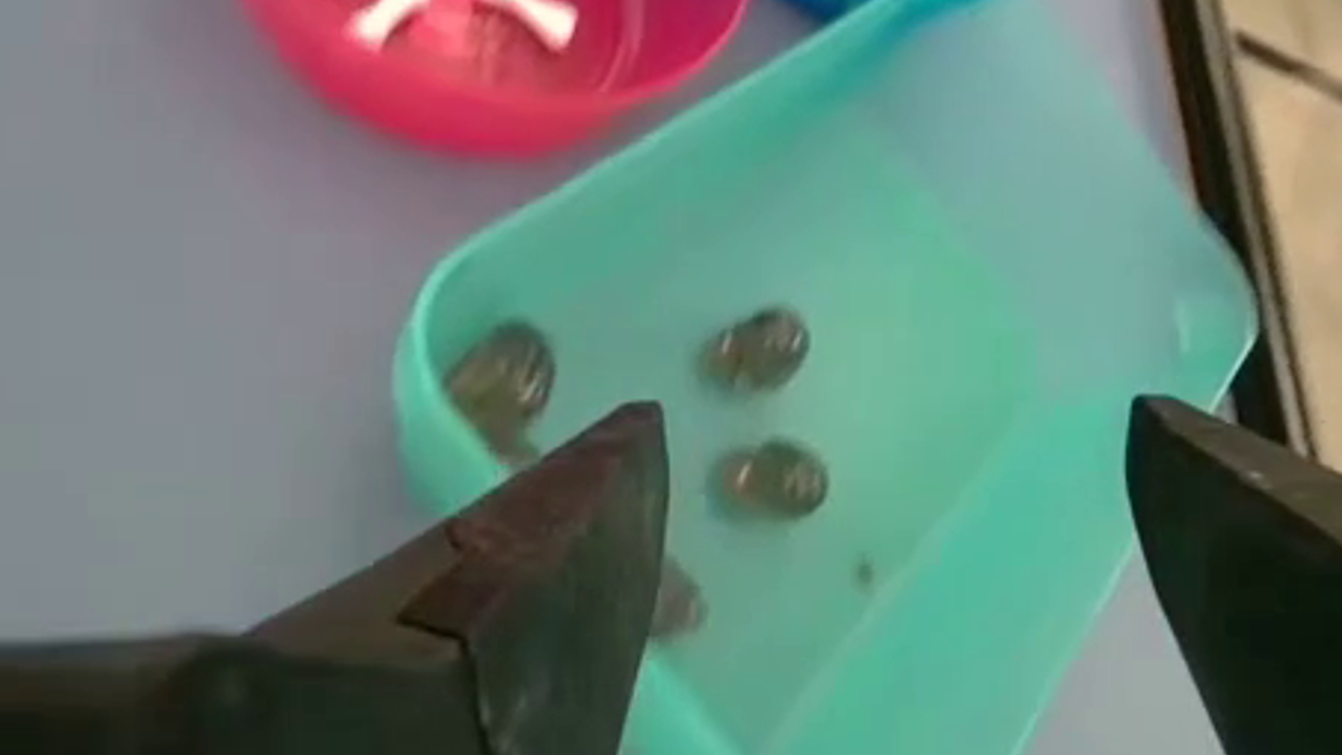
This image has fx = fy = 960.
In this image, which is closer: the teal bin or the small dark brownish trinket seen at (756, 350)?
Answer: the small dark brownish trinket
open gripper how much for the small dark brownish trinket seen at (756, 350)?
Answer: ~17 mm
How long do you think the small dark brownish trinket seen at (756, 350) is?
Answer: ~26 mm
